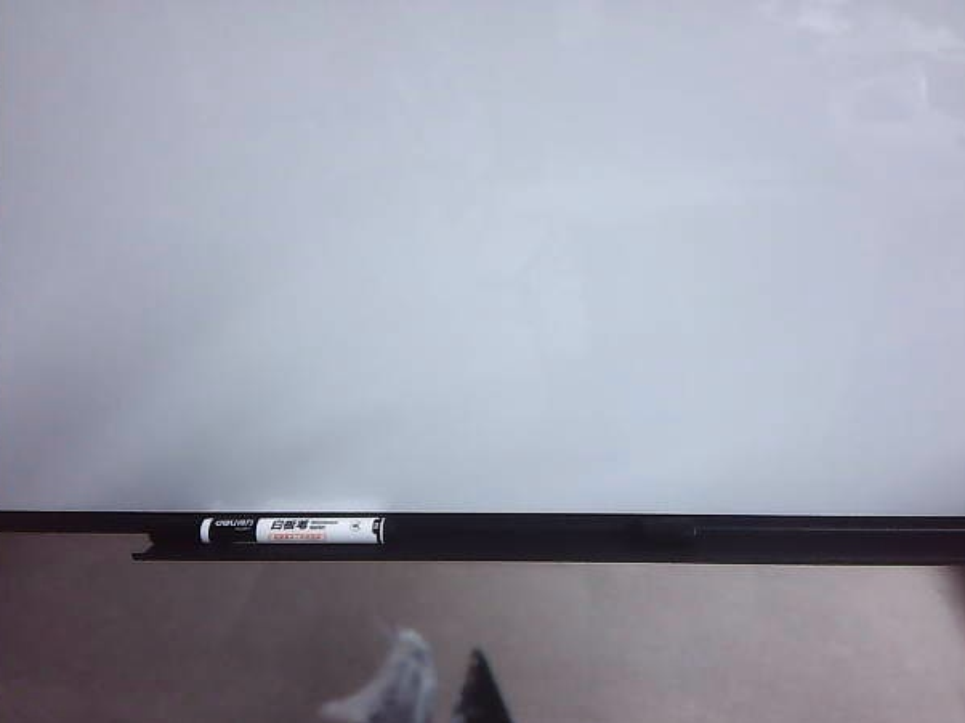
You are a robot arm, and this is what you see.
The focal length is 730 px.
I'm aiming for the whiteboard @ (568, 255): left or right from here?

Right

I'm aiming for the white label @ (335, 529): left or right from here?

Left

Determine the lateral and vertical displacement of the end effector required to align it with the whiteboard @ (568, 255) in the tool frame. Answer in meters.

Right by 0.033 meters, then down by 0.043 meters

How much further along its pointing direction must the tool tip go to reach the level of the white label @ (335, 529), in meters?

About 0.270 meters

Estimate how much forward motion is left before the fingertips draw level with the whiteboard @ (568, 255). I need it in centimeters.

About 29.5 centimeters

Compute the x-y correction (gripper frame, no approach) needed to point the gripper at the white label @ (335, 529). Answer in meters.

Left by 0.100 meters, then down by 0.203 meters

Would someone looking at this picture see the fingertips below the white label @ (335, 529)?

Yes

